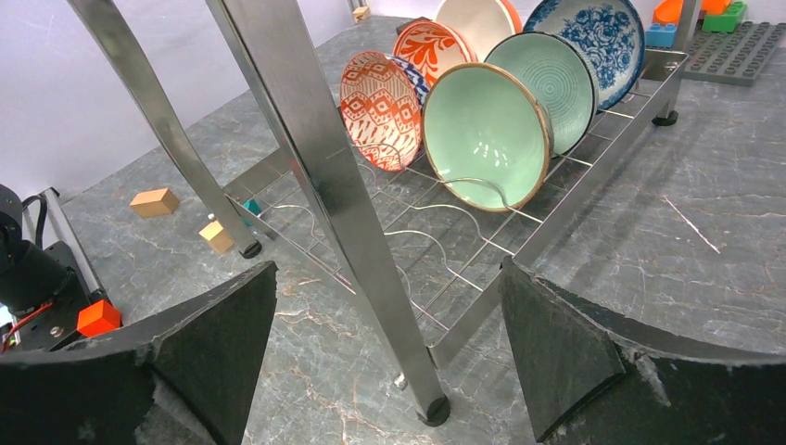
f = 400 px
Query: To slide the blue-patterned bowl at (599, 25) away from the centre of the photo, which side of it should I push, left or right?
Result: left
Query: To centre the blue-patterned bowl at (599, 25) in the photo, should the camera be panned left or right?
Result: right
